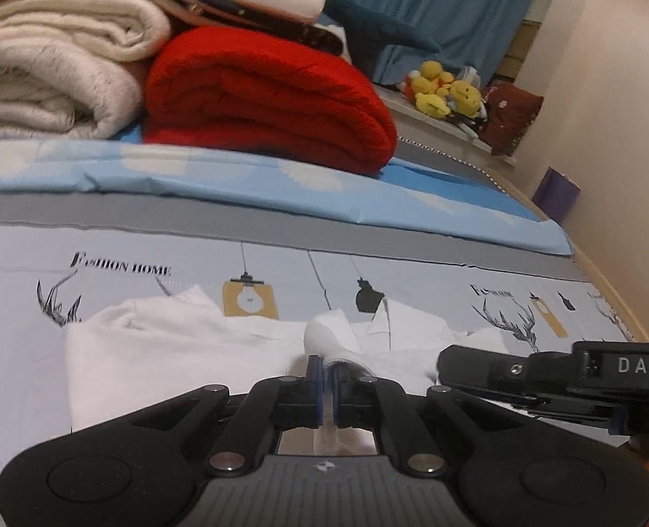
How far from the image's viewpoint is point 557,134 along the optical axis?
1313 mm

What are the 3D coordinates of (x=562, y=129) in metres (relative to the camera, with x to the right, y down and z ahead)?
(1.211, -0.708, 1.310)

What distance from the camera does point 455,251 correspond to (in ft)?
2.111

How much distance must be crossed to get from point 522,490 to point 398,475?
0.025 metres

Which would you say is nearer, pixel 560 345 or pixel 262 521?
pixel 262 521

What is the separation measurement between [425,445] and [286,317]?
0.306 meters

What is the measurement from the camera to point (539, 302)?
24.56 inches

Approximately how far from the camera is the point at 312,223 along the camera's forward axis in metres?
0.541

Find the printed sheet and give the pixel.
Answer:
(156,260)

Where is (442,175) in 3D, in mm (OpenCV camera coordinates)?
(384, -290, 1032)

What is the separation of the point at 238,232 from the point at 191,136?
0.928ft

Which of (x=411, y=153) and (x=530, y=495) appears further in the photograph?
(x=411, y=153)

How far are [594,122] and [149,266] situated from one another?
6.046 ft

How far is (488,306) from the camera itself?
0.532m

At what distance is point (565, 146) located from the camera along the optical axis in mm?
1326

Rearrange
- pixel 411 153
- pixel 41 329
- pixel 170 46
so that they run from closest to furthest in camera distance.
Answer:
pixel 41 329, pixel 170 46, pixel 411 153

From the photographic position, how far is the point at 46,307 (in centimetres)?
24.9

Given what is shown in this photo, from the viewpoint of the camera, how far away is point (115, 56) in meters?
0.457
